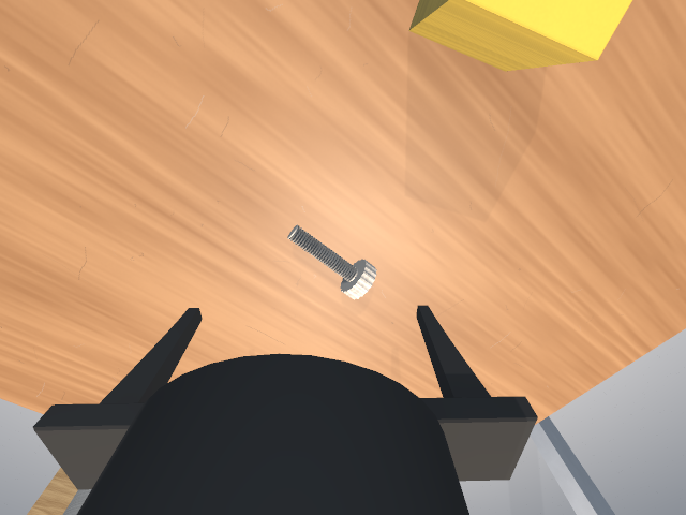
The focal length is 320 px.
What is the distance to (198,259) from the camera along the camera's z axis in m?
0.159

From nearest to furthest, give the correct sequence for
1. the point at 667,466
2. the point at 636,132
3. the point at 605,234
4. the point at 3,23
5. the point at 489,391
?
the point at 3,23
the point at 636,132
the point at 605,234
the point at 489,391
the point at 667,466

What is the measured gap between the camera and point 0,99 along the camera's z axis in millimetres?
124

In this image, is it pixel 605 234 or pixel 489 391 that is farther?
pixel 489 391

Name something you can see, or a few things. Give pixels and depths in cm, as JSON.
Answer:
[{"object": "bolt", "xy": [353, 276], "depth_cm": 15.1}]

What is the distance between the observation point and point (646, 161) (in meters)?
0.145

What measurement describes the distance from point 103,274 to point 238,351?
7.9 cm

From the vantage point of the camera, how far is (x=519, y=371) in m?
0.204

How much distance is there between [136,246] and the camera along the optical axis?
15.4 cm

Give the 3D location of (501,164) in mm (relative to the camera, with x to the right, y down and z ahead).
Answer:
(71, -41, 143)

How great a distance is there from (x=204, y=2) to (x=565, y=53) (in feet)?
0.384

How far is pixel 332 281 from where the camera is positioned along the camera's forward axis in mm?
168

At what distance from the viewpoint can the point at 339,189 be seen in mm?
145

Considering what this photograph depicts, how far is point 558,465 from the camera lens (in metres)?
1.126

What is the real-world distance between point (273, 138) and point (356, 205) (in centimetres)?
4.6

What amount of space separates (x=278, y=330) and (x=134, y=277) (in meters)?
0.078

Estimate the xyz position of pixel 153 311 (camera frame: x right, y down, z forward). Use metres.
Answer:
(-0.101, 0.029, 0.172)

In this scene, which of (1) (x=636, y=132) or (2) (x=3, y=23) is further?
(1) (x=636, y=132)
